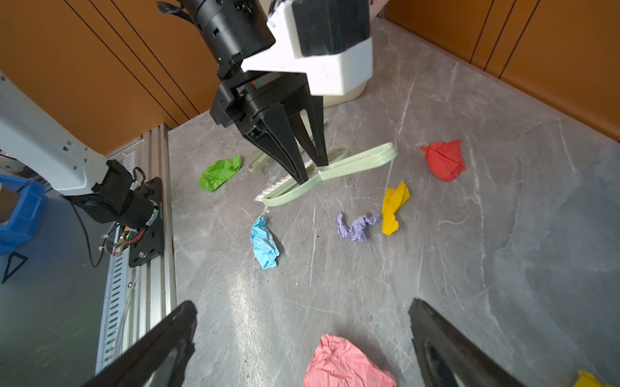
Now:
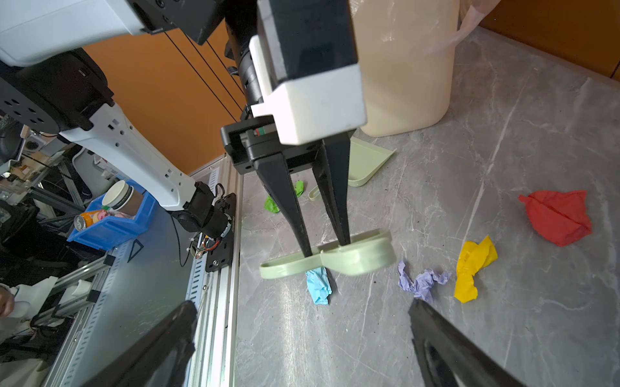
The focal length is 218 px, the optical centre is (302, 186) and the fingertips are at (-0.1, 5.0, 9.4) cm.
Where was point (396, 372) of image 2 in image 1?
[342, 306]
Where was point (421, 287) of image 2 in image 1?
[357, 229]
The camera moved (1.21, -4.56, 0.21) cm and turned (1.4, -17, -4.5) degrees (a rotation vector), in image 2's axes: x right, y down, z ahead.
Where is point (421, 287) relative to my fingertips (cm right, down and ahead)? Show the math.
Same point in image 1: (357, 229)
Lens distortion: small, but non-square pixels can throw off triangulation
Depth: about 29.0 cm
Right of the camera: about 15.9 cm
Down from the camera: about 12.6 cm
Offset = (right, down, depth) - fingertips = (15.9, 12.6, 29.0) - (-0.1, 5.0, 9.4) = (16.0, 7.6, 19.6) cm
Between the fingers? no
